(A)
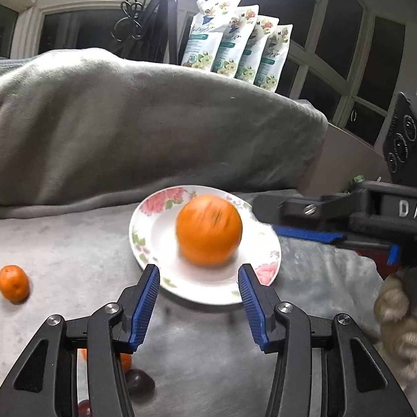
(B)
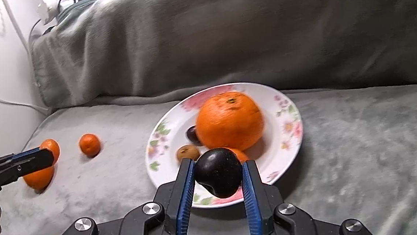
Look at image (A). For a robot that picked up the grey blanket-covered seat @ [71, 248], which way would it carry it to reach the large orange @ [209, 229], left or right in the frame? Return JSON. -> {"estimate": "right"}
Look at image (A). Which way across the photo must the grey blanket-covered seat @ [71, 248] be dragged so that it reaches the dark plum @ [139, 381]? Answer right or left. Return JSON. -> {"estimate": "right"}
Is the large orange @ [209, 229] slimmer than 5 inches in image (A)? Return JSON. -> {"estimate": true}
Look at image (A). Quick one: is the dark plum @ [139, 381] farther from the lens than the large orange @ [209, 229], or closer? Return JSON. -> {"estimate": "closer"}
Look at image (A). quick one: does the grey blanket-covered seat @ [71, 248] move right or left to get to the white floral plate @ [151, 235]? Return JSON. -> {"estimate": "right"}
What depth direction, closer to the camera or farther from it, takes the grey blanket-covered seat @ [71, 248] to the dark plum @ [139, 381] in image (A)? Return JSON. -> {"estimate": "closer"}
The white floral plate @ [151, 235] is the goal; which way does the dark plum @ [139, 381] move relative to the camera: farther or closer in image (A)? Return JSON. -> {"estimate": "farther"}
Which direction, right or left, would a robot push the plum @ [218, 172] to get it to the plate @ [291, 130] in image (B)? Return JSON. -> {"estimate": "right"}
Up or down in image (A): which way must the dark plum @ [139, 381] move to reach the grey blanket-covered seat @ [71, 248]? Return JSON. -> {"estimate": "up"}
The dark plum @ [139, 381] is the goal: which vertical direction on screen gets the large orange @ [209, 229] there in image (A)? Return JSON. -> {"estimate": "down"}
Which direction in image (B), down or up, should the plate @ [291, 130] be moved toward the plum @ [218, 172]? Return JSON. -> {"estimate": "down"}
